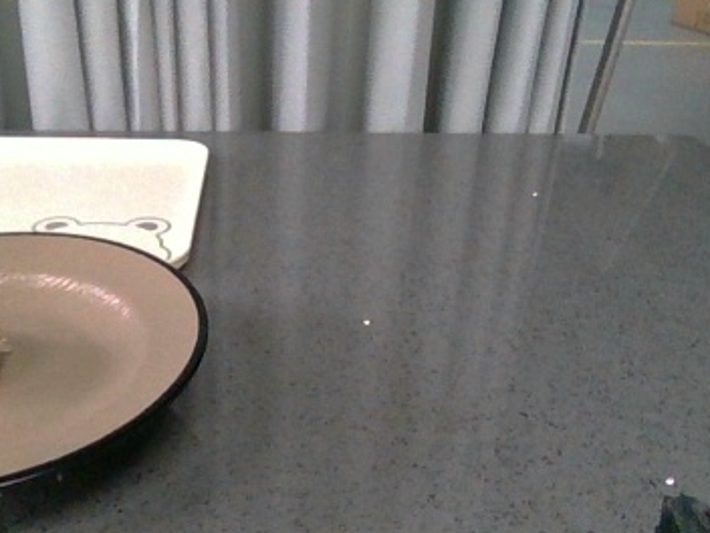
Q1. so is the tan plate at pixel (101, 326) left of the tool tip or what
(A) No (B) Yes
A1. (B) Yes

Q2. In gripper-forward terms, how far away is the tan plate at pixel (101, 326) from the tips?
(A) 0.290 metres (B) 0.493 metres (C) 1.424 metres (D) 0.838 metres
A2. (A) 0.290 metres

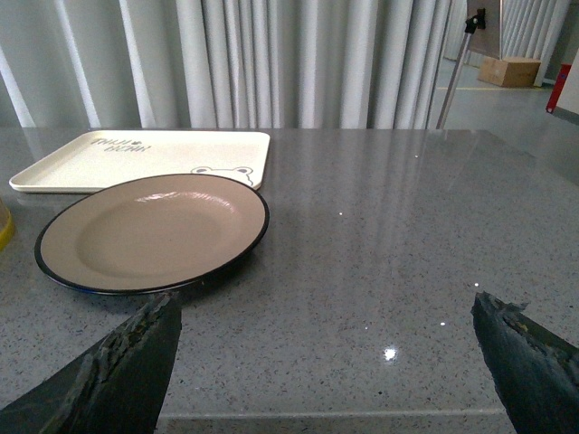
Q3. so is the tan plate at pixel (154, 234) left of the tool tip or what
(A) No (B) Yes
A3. (B) Yes

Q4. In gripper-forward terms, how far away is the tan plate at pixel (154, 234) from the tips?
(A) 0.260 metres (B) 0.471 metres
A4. (A) 0.260 metres

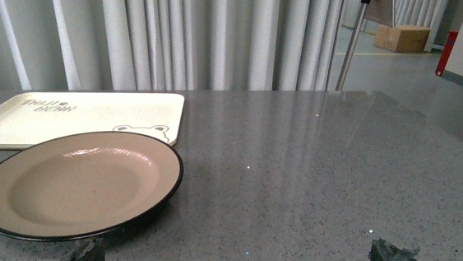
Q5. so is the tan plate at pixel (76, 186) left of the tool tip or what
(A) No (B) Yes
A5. (B) Yes

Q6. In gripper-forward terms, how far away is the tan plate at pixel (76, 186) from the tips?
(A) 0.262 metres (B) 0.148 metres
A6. (A) 0.262 metres

